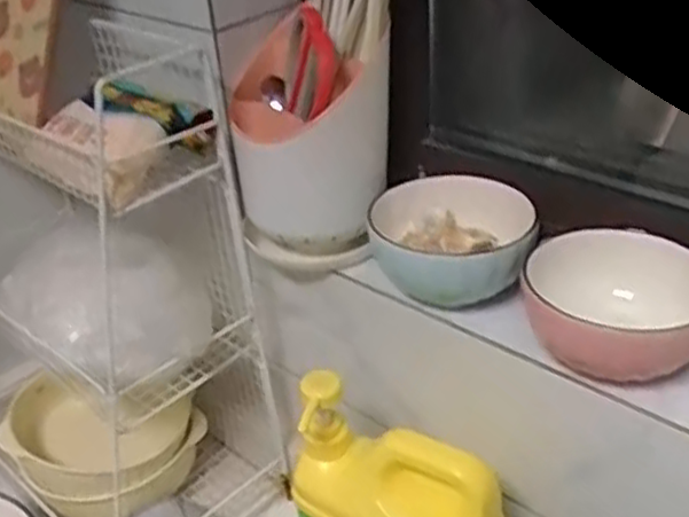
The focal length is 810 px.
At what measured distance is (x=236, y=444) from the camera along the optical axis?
82.0 centimetres

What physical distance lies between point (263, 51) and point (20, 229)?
1.348 ft

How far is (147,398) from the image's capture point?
62.5 centimetres

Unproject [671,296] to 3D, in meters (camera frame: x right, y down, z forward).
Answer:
(0.210, 0.024, 0.521)

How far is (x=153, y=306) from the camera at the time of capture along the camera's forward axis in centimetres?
58.7

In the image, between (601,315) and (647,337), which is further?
(601,315)

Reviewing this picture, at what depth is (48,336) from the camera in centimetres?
65.2

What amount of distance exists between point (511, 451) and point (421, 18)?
1.031ft

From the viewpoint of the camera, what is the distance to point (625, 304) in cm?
52.5

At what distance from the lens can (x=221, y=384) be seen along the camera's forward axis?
796 mm

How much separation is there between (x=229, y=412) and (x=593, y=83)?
2.406 ft

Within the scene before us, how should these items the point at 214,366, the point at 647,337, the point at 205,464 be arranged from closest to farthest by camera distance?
the point at 647,337, the point at 214,366, the point at 205,464

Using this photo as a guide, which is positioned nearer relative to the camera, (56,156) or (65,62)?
(56,156)

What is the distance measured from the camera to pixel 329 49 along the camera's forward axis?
550 mm

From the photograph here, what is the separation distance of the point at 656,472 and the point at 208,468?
460 mm

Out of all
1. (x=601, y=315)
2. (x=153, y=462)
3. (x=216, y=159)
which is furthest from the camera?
(x=153, y=462)

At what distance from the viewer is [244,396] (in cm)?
80.1

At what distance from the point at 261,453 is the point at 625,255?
0.443m

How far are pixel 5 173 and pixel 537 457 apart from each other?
0.571 m

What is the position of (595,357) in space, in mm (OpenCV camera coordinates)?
(146, 57, 471)

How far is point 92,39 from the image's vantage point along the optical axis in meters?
0.645

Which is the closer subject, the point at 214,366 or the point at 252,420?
the point at 214,366

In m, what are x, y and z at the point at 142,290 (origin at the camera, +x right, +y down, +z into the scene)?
(-0.143, 0.023, 0.578)
